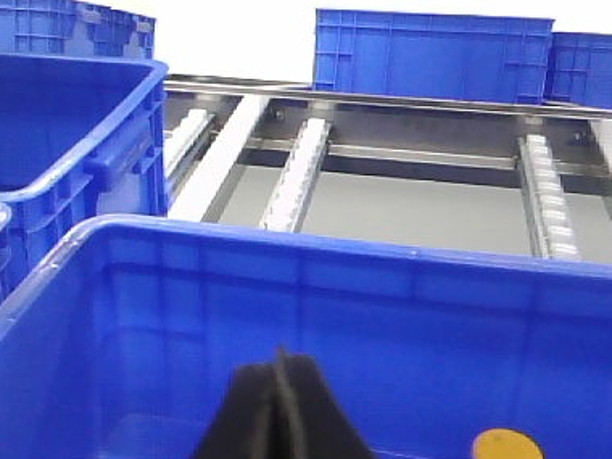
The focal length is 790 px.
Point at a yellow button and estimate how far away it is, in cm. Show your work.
Pixel: (506, 454)
Opposite edges: (472, 457), (543, 457)
Span in pixels = 543 - 472 = 71 px
Real span ~ 3.9 cm
Depth = focal length * real span / span in pixels = 790 * 3.9 / 71 = 43.4 cm
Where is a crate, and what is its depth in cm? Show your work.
Pixel: (398, 53)
Opposite edges: (316, 49), (546, 62)
Span in pixels = sqrt((546 - 316)**2 + (62 - 49)**2) = 230 px
Real span ~ 41.2 cm
Depth = focal length * real span / span in pixels = 790 * 41.2 / 230 = 141.5 cm
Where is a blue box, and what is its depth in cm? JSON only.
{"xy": [55, 137], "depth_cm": 86.4}
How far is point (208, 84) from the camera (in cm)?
119.7
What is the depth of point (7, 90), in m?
0.852
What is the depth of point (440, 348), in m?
0.496
